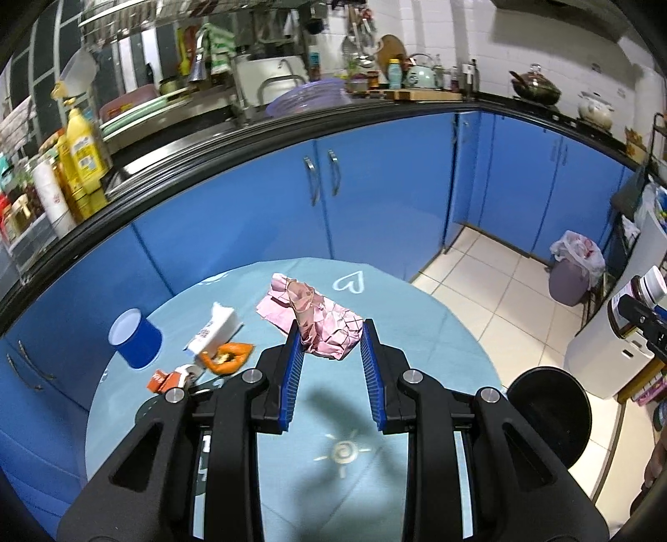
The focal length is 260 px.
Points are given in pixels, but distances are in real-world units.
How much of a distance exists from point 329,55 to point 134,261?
3.788ft

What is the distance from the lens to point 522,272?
112.5cm

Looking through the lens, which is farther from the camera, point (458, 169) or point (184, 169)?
point (458, 169)

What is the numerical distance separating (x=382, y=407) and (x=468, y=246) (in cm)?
148.3

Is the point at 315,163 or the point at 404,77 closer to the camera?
the point at 315,163

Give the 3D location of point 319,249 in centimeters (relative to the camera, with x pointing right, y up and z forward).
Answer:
(-3.1, 4.7, 62.7)

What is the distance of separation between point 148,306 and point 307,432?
0.351 m

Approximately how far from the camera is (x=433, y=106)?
0.689 meters

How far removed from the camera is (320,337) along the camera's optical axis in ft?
0.389

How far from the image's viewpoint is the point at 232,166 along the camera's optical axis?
1.257 ft

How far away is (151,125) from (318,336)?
0.909 m

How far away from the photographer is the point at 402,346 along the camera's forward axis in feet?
0.907

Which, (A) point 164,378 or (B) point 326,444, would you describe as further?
(A) point 164,378

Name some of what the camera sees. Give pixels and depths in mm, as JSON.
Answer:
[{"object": "round light-blue table", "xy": [438, 334], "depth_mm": 282}, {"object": "white carton", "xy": [215, 327], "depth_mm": 286}, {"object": "crumpled pink paper wad", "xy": [323, 323], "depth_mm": 121}, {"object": "orange wrapper", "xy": [229, 357], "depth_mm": 279}, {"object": "small orange-white box", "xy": [167, 380], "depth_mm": 231}, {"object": "blue cup", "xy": [136, 338], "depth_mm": 264}]

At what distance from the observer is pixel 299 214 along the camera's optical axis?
532 millimetres

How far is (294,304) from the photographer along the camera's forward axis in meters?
0.117

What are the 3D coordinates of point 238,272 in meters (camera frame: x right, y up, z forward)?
(-0.160, -0.006, 0.418)

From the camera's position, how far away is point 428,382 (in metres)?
0.072
